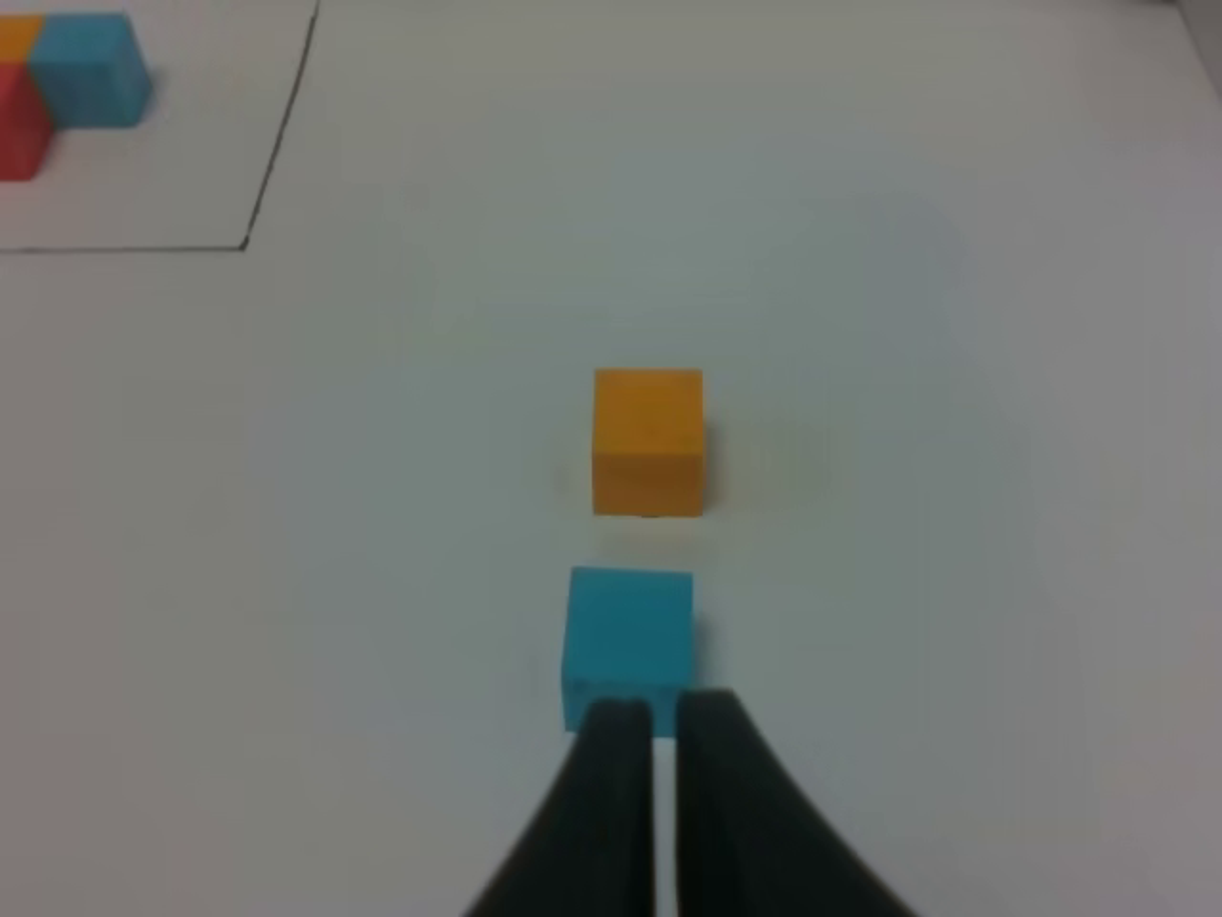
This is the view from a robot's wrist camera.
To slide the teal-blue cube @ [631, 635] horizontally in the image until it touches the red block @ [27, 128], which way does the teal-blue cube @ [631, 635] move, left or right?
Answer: Left.
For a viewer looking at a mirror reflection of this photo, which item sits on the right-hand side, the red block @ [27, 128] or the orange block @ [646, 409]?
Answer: The red block.
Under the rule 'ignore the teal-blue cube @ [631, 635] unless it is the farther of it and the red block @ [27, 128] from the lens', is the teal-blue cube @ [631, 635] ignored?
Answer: Yes.
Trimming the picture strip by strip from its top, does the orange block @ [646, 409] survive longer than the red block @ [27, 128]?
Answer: Yes.
